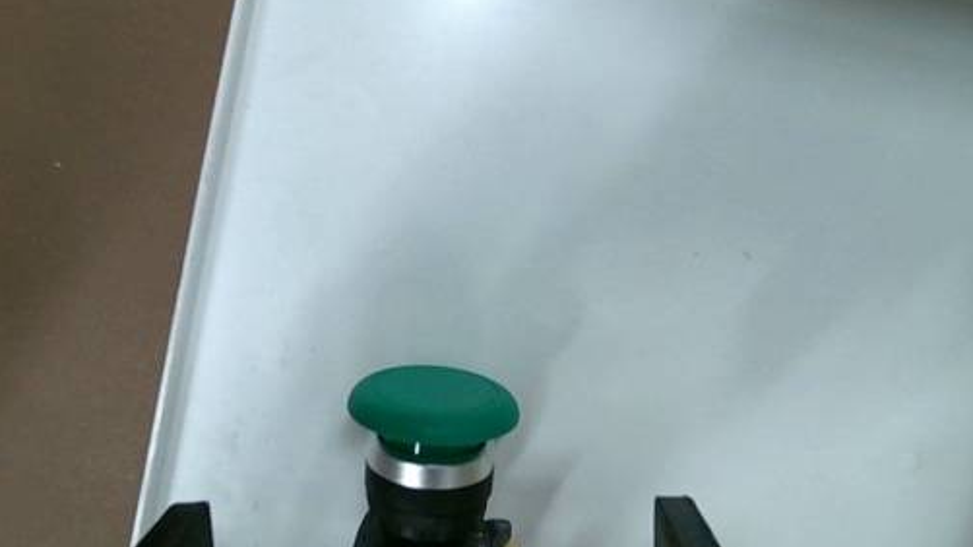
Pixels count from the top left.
Q: Work out how far the green-capped button at [433, 412] is from the camera's viewpoint. [millimeters] Tell me briefly.
A: The green-capped button at [433, 412] has a depth from the camera of 161 mm.
Q: Tell me the width of the green-capped button at [433, 412] in the real world. [millimeters] Tell me briefly.
A: To grasp the green-capped button at [433, 412], the gripper must open about 37 mm.
